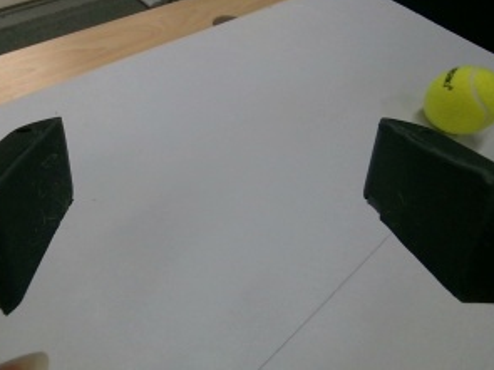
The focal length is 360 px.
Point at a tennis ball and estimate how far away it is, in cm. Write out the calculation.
Location: (466, 96)
Endpoints: (465, 66), (465, 133)
Size in pixels = 133 - 66 = 67 px
Physical size ≈ 6.3 cm
Depth = focal length · physical size / size in pixels = 360 · 6.3 / 67 = 33.9 cm
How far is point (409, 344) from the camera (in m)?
0.234
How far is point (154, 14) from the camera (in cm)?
49.7
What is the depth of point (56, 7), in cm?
169.8
